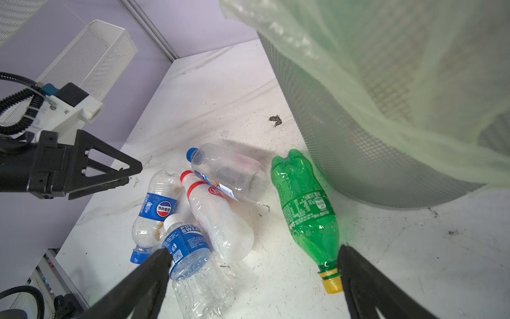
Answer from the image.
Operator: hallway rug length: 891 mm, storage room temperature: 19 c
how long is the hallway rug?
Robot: the hallway rug is 891 mm long.
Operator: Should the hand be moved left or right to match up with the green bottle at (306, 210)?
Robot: right
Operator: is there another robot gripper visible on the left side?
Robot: yes, a black one
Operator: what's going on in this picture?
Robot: several plastic bottles are lying on a white marble-look surface next to a mesh bin with a plastic liner, with a robot gripper reaching in from the left.
